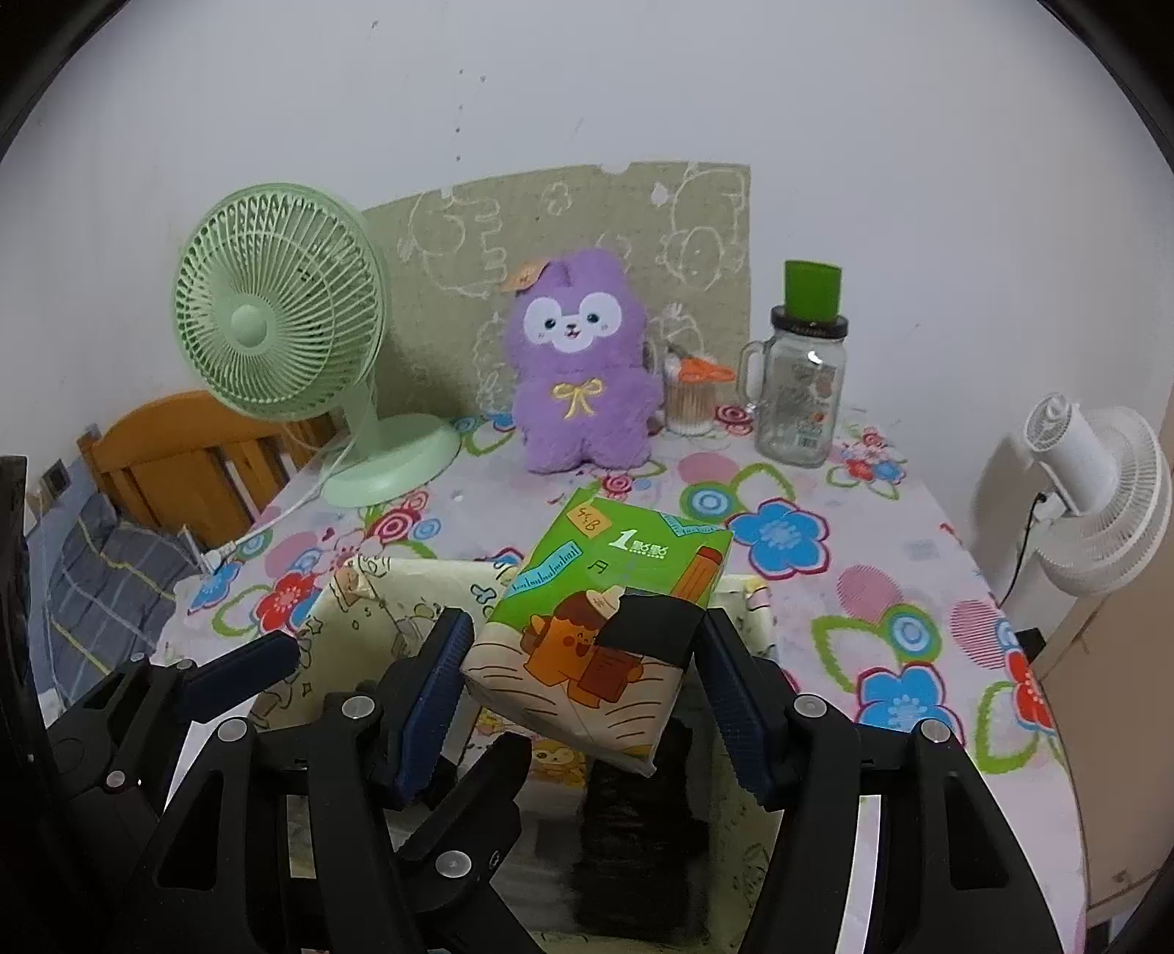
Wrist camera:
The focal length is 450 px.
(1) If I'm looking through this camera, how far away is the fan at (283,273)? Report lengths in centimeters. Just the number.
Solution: 25
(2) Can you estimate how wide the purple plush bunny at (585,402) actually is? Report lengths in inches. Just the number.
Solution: 5
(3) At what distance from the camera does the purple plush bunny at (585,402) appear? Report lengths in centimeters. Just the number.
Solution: 39
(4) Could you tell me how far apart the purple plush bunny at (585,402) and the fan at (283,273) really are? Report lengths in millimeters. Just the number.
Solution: 276
